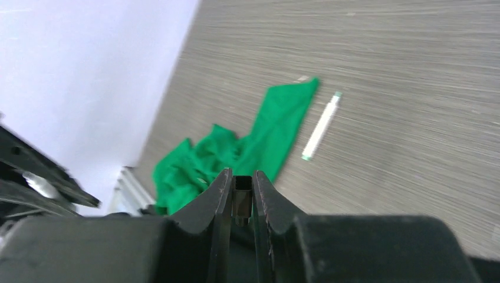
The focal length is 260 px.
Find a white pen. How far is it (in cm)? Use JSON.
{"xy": [328, 113], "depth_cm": 38.4}
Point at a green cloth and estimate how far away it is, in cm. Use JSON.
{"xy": [188, 169], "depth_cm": 54.9}
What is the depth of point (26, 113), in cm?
58.3
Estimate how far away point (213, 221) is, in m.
0.075
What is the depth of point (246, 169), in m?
0.425
